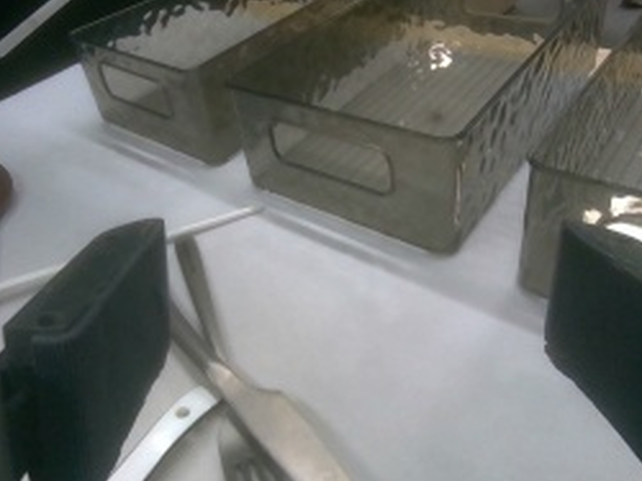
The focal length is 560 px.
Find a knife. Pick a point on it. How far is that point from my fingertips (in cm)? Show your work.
Where the fingertips would meet: pixel (351, 246), depth ≈ 11.2 cm
Knife: pixel (273, 423), depth ≈ 22.7 cm
Forward = object depth - fingertip depth = 22.7 - 11.2 = 11.5 cm
Right of the fingertips ≈ -2.3 cm
Down from the fingertips ≈ 7.8 cm
Straight-line distance = sqrt(forward^2 + right^2 + down^2) = sqrt(11.5^2 + (-2.3)^2 + 7.8^2) = 14.1 cm
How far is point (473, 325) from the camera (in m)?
0.268
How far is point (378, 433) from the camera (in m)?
0.233
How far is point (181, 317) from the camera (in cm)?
29.3
